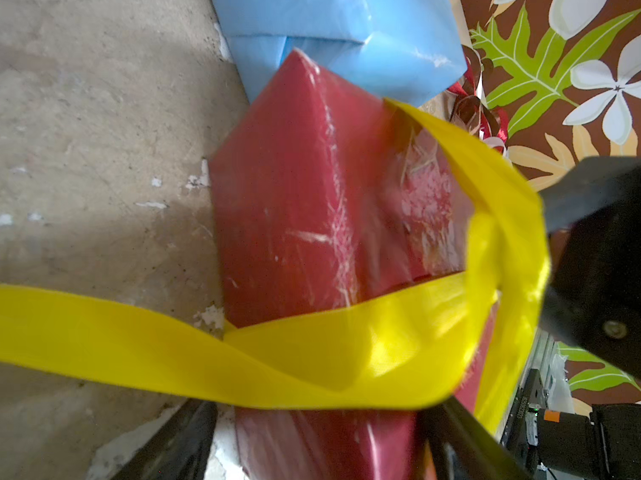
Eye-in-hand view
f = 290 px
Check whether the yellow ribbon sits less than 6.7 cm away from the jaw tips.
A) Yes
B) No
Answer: A
